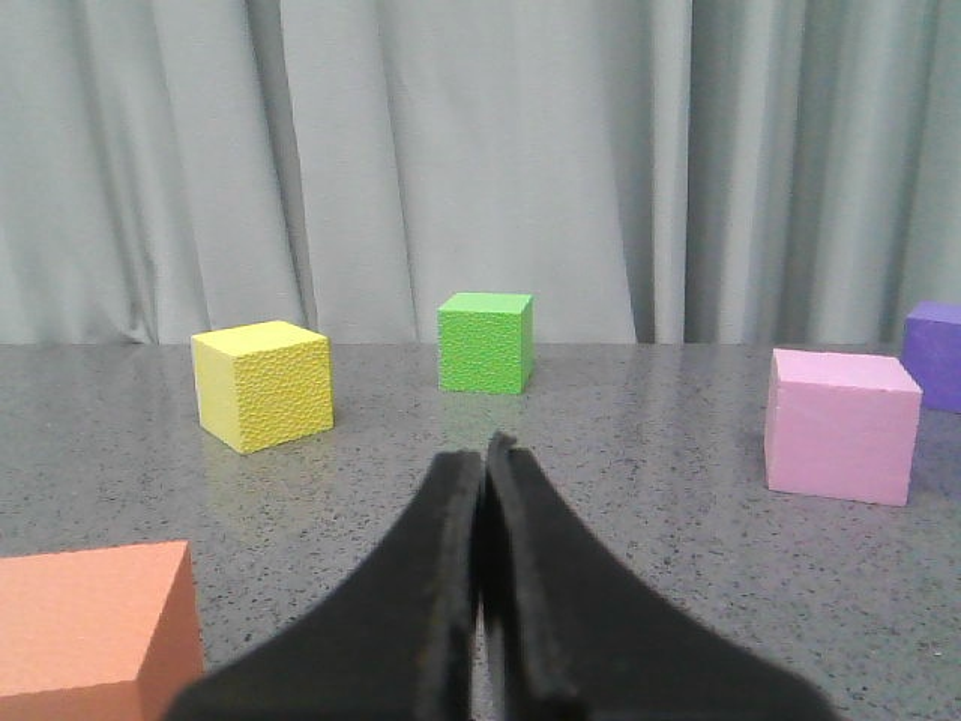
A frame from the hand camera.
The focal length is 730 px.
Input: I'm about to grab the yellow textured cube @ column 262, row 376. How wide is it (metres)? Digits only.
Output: 0.085
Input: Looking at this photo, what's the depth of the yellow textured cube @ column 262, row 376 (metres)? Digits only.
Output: 0.426
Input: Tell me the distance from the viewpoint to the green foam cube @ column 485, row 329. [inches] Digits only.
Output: 20.3
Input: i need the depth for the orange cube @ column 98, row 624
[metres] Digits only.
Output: 0.179
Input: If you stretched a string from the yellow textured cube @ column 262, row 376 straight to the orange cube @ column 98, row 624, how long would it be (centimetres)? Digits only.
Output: 25.3
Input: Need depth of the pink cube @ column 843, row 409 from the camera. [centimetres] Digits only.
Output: 35.9
